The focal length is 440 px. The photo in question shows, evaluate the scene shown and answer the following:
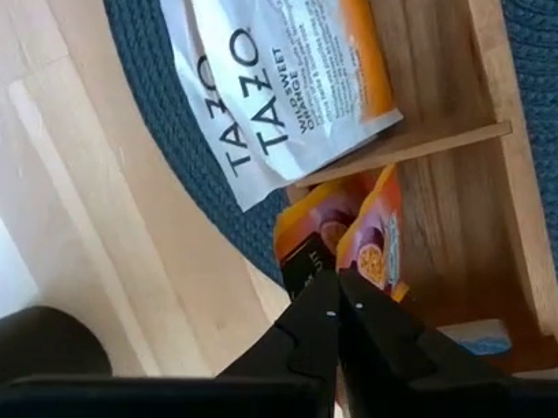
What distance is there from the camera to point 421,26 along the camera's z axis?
16.3cm

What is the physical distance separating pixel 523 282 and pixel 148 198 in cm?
17.7

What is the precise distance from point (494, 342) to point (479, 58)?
9.7cm

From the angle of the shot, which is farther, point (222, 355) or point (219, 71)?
point (222, 355)

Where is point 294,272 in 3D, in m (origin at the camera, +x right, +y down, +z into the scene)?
(0.005, 0.020, 0.140)

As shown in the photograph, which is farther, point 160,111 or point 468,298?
point 160,111

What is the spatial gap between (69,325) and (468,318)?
22.5 centimetres

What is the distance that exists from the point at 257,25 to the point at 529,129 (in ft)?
0.382

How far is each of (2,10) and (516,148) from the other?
0.239 meters

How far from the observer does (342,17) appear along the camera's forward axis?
0.145m

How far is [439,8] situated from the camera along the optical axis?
16.0cm

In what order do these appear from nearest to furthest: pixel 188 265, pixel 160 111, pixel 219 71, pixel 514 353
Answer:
1. pixel 219 71
2. pixel 514 353
3. pixel 160 111
4. pixel 188 265

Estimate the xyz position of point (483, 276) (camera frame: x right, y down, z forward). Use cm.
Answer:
(8.8, 2.9, 18.6)

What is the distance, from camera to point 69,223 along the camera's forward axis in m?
0.254

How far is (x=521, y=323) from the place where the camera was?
0.516ft

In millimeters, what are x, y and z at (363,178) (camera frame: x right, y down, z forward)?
(29, -11, 151)

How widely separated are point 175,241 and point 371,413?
0.177 m

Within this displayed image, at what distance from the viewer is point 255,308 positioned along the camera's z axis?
236mm

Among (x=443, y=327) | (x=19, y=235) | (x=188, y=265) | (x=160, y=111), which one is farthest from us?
(x=19, y=235)

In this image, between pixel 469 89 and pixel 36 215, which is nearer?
pixel 469 89

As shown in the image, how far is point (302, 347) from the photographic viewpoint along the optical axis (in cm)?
6.5

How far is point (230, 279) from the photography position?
235 millimetres

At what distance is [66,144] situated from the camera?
237 mm
